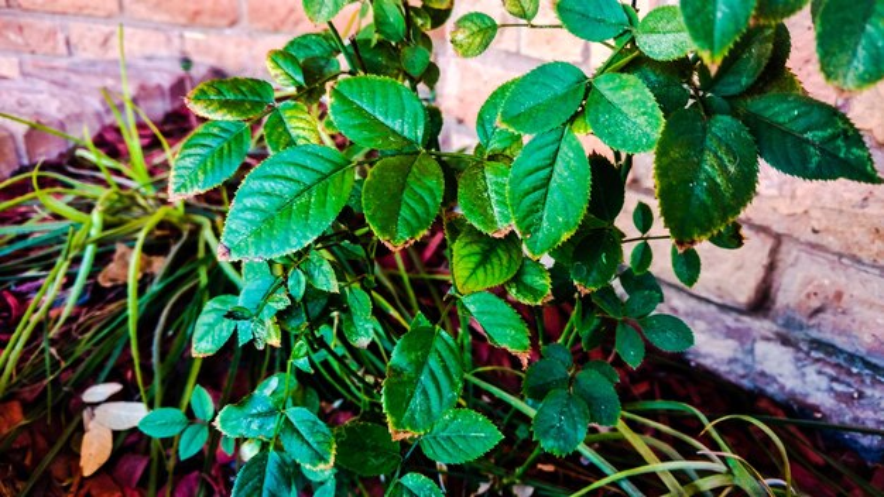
What's the range from the camera to the green leaf at (808, 139)? Round it. Reply in plain English.
It's roughly 37 cm from the lens.
Is pixel (198, 154) further back in the scene than the dry leaf at (122, 266)?
no
Work out how far the green leaf at (808, 139) is from the dry leaf at (122, 266). Round it. Reply in plain English.
Straight line: 59 cm.
I'm trying to tell which is farther from the camera, pixel (13, 24) or pixel (562, 164). Reply in plain English.
Pixel (13, 24) is further away.
Compute the depth of pixel (240, 14) in camera coordinates. Round it. Reply in plain English.
Maybe 97 cm.
